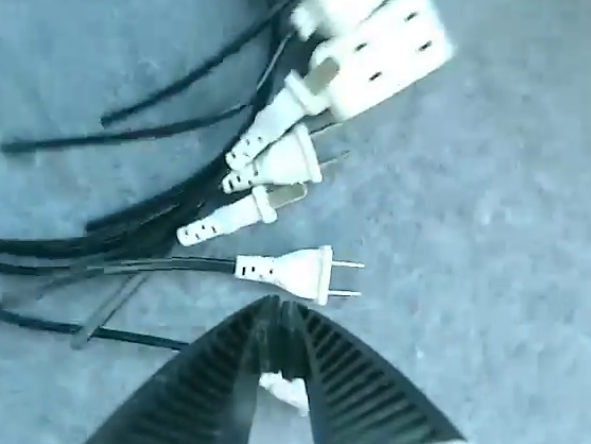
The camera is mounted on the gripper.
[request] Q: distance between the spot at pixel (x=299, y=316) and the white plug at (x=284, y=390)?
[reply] 3.7 in
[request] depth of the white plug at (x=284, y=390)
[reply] 8.0 in
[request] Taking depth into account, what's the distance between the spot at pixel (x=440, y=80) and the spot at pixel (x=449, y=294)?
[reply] 3.7 in
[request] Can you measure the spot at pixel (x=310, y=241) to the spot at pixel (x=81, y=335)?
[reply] 4.0 in
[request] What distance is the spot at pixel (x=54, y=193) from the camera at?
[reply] 7.6 in
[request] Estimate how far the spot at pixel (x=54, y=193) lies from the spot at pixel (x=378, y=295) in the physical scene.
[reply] 5.4 in
